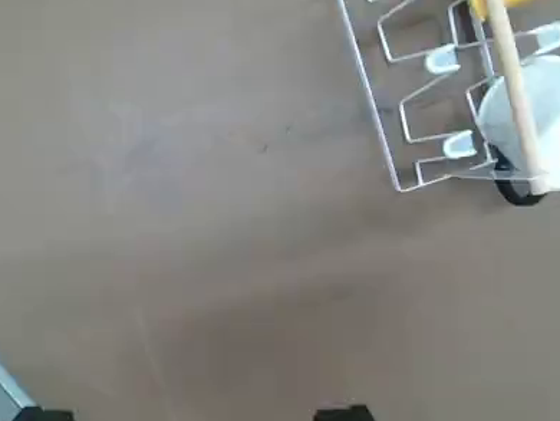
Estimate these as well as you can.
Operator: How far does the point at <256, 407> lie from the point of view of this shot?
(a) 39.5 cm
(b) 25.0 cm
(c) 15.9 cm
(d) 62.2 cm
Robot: d
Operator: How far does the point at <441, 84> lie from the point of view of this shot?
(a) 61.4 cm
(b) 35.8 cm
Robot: a
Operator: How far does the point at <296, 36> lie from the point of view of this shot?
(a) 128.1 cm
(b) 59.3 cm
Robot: b
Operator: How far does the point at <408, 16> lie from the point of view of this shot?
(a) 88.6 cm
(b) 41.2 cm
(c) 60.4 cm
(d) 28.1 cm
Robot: c
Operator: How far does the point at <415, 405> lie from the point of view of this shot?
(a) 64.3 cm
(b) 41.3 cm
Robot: a
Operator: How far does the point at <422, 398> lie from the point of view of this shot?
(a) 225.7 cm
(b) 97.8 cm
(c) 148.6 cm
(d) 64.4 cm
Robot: d
